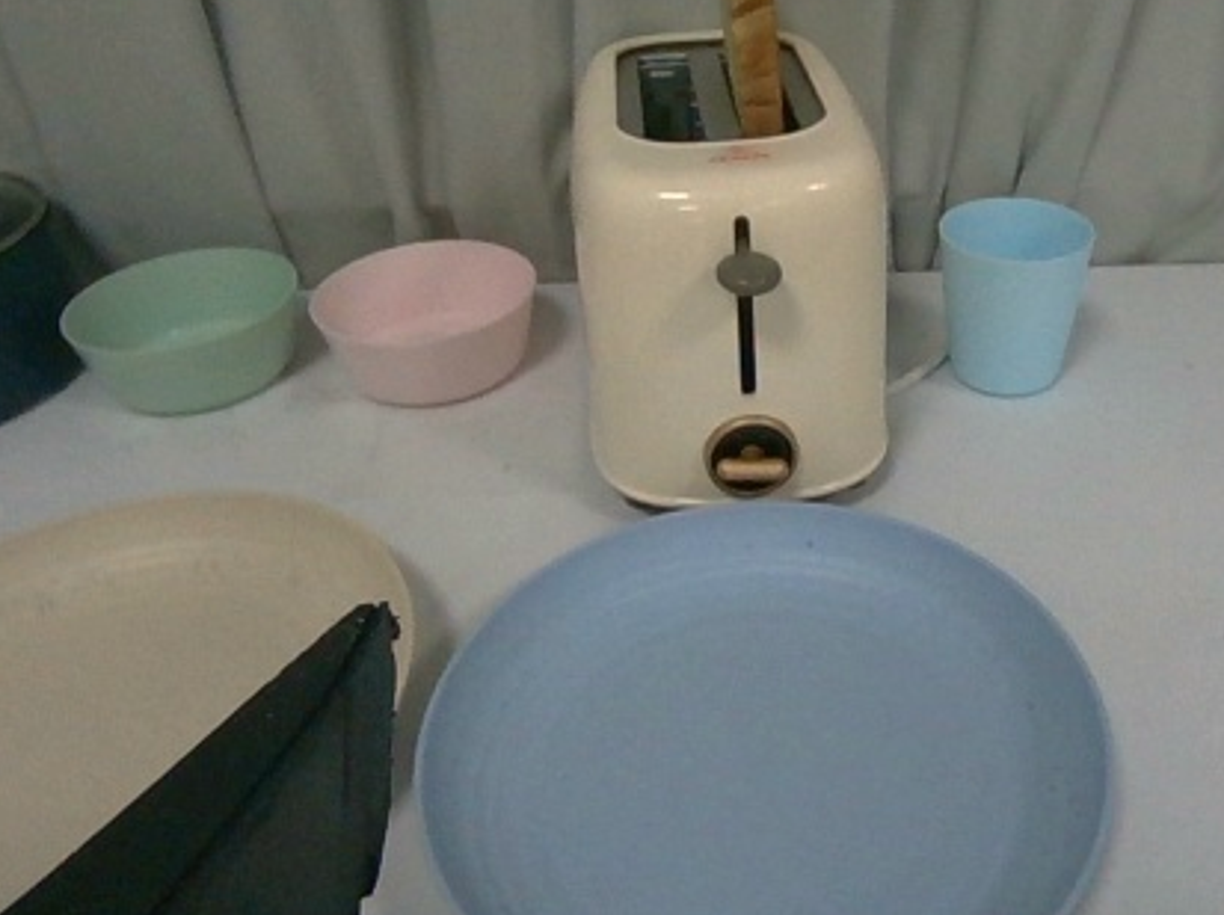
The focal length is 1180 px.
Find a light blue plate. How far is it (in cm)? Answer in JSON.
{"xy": [763, 771], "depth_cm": 40.0}
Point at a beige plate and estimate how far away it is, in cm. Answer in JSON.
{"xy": [54, 721], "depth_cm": 42.6}
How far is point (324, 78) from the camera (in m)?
0.636
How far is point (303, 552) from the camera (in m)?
0.488
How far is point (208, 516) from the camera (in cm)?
50.3
